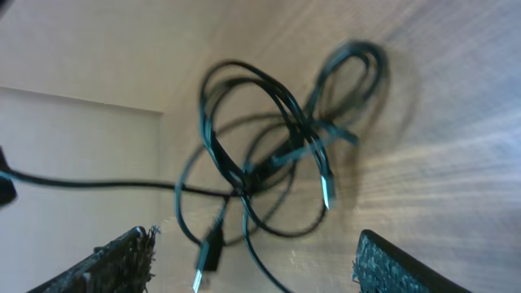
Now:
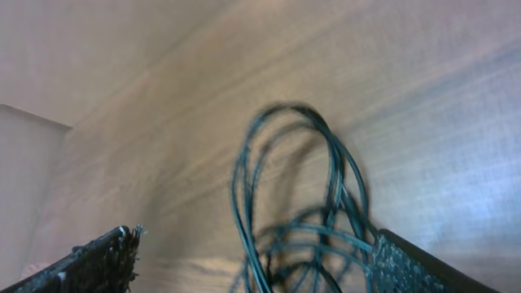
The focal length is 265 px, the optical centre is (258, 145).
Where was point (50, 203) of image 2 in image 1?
[163, 174]
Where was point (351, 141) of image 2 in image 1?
[393, 52]
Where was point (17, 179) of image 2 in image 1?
[137, 160]
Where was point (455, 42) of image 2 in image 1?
out of view
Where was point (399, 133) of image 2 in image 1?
[439, 30]
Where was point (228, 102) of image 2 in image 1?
[279, 51]
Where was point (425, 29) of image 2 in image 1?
out of view
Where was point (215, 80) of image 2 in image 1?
[265, 35]
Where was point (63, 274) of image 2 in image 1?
on the gripper
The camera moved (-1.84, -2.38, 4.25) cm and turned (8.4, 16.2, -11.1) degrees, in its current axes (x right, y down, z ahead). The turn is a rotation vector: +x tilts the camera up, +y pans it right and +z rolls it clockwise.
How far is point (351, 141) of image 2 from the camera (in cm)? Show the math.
Same point in image 1: (393, 52)
Lens distortion: small
Corrected for the turn = (393, 52) rotated by (-8.4, -16.2, 11.1) degrees = (316, 118)
Shift in x = 316 - 351 = -35 px
Pixels from centre = 316 - 258 = 58 px
Depth = (focal length * move right - pixels from centre * move ahead) / shift = (265 * (-1.84) - 58 * 4.25) / (-35) = (-487.6 - 246.5) / (-35) = -734.1 / (-35) = 21.0 cm
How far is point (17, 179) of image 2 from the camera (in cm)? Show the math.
Same point in image 1: (137, 160)
Lens distortion: small
Corrected for the turn = (137, 160) rotated by (-8.4, -16.2, 11.1) degrees = (22, 169)
Shift in y = 169 - 179 = -10 px
Pixels from centre = 169 - 145 = 24 px
Depth = (focal length * move down - pixels from centre * move ahead) / shift = (265 * (-2.38) - 24 * 4.25) / (-10) = (-630.7 - 102) / (-10) = -732.7 / (-10) = 73.3 cm
